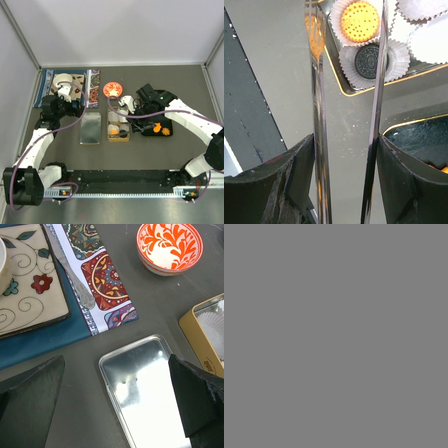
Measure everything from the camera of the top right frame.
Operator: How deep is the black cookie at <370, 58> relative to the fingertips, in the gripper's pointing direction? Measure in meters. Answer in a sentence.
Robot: Depth-wise, along the approach, the black cookie at <370, 58> lies in front of the fingers by 0.130 m.
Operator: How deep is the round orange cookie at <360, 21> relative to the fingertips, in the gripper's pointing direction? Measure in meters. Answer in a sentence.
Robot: Depth-wise, along the approach, the round orange cookie at <360, 21> lies in front of the fingers by 0.153 m.
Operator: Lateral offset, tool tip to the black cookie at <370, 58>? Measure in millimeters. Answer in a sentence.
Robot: The TCP must translate sideways to align with the black cookie at <370, 58>, by 30 mm right.
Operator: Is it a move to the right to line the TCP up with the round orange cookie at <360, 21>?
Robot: yes
